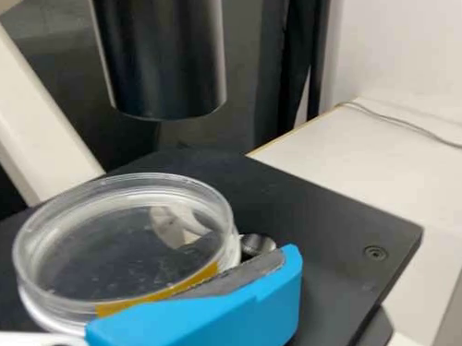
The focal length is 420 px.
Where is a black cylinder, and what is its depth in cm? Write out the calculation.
Location: (163, 55)
Endpoints: (101, 52), (223, 46)
Apparent size = sqrt((223 - 101)**2 + (52 - 46)**2) = 122 px
True size ~ 4.2 cm
Distance = focal length * true size / apparent size = 420 * 4.2 / 122 = 14.5 cm
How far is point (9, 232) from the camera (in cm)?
20.5
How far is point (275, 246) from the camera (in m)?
0.218
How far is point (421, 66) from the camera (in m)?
0.830
